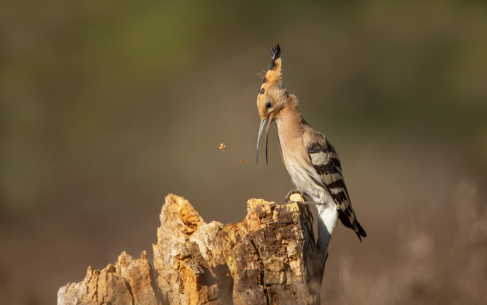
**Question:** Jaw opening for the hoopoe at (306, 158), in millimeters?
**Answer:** 84 millimeters or so.

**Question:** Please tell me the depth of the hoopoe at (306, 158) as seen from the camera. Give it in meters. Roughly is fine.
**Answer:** 0.42 meters or so.

